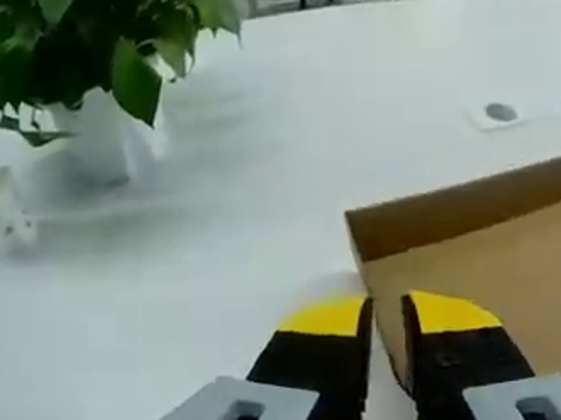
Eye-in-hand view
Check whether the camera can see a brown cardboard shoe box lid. yes
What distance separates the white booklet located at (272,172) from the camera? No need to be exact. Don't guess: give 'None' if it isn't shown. None
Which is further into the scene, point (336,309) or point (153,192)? Point (153,192) is the farther one.
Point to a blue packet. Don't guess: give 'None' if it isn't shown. None
